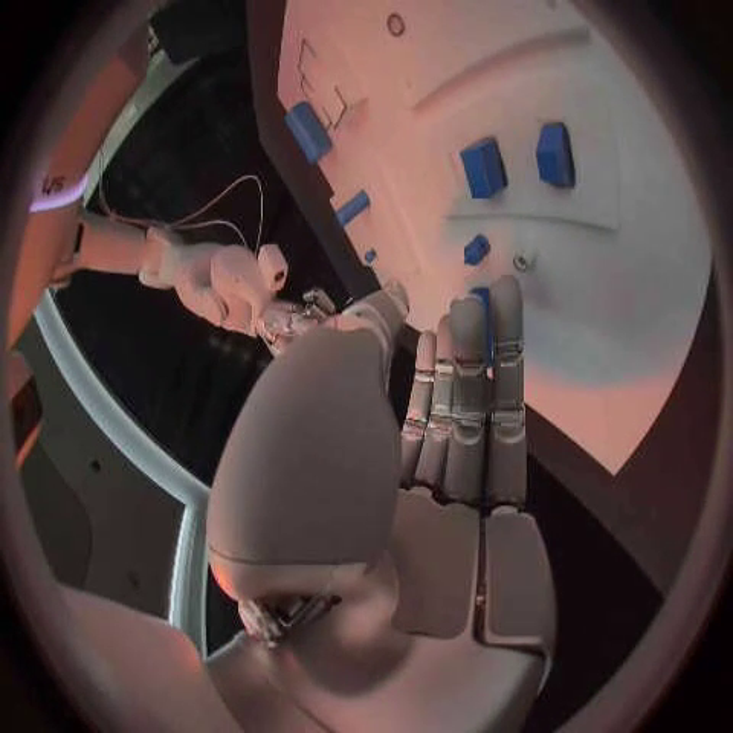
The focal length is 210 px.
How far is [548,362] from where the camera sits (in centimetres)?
13.7

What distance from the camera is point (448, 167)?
10.5 centimetres

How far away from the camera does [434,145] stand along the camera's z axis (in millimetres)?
101

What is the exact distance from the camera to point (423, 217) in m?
0.164

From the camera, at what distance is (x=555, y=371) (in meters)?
0.136

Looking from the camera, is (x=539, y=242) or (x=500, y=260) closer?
(x=539, y=242)

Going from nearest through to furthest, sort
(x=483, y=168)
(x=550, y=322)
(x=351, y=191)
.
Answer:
(x=483, y=168) → (x=550, y=322) → (x=351, y=191)

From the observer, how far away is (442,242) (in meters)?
0.168

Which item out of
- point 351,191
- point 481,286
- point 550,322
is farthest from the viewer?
point 351,191

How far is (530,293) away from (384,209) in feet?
0.534

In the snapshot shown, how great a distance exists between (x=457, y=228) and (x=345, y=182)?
0.170 m

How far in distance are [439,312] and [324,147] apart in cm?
22.0

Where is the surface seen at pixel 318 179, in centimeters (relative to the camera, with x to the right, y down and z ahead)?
(-8.6, -25.8, 29.5)

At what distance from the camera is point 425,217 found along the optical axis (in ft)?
0.532

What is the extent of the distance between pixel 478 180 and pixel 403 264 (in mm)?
188

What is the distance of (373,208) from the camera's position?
0.218 meters

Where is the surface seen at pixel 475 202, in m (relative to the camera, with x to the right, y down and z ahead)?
(0.069, -0.085, 0.107)

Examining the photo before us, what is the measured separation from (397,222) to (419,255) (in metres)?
0.038

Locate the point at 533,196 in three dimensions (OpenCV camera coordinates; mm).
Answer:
(82, -69, 70)

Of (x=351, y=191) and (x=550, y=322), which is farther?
(x=351, y=191)

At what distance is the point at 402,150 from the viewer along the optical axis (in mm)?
125

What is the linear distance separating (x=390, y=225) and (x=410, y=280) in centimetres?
7.8

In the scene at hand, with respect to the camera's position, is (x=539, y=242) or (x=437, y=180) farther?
(x=437, y=180)
